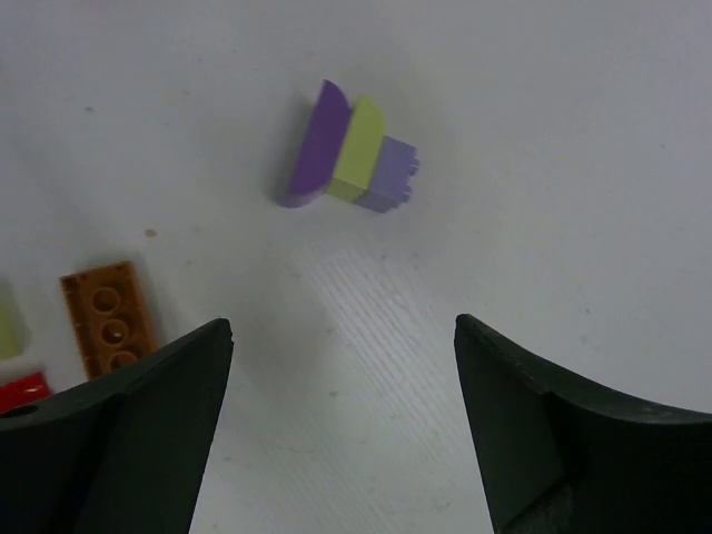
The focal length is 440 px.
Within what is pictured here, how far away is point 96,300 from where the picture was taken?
0.689 ft

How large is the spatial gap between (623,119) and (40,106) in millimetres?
361

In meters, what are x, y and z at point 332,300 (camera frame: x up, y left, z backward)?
(-0.017, 0.015, -0.247)

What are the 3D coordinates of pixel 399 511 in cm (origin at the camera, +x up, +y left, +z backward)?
(-13.7, -2.4, -24.8)

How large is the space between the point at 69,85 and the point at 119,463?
218mm

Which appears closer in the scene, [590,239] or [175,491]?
[175,491]

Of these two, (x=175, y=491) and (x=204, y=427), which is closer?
(x=175, y=491)

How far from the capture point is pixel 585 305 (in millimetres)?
290

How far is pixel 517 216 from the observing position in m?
0.281

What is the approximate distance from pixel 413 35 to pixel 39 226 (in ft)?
0.774

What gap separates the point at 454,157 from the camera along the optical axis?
0.273 m

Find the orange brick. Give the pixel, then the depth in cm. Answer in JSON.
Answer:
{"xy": [106, 317], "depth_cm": 21.1}

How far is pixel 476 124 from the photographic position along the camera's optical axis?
0.279 m

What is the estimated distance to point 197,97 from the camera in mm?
237

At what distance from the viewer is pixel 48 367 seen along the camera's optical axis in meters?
0.210

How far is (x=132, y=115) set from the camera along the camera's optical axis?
8.99 inches

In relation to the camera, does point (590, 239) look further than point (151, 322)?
Yes

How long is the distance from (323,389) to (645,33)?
343 millimetres
